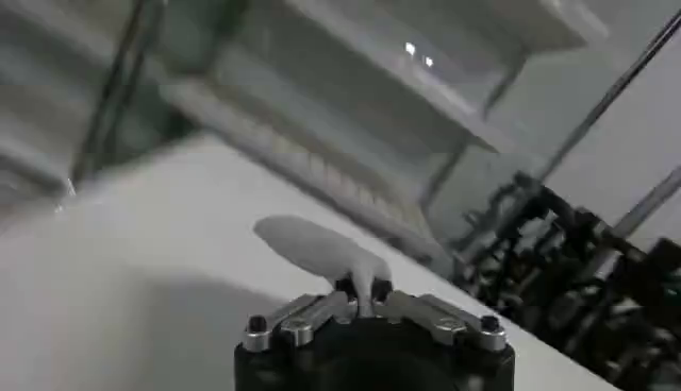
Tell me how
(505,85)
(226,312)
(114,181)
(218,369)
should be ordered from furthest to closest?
(505,85) > (114,181) > (226,312) > (218,369)

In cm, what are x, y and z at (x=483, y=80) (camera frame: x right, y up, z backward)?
(52.5, 44.4, -129.3)

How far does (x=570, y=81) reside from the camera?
4.869 ft

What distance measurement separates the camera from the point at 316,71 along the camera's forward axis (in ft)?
4.002

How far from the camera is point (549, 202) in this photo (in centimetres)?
111.1

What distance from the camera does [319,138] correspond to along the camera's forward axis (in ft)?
4.261

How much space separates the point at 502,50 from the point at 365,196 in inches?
29.53

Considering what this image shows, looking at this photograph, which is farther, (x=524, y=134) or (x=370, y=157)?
(x=524, y=134)

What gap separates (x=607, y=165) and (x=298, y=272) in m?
1.807

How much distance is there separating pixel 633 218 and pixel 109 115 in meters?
2.224

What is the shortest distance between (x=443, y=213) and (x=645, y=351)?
0.970 m

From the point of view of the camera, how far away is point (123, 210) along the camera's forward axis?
0.329 m

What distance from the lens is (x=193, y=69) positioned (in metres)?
1.071

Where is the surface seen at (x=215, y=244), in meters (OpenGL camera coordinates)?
(-0.133, -0.047, -0.370)

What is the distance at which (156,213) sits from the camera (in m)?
0.356

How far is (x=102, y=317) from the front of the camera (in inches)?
9.33

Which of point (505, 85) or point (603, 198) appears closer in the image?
point (505, 85)

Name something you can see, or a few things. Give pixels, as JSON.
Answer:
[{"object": "cloth", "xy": [320, 250]}]
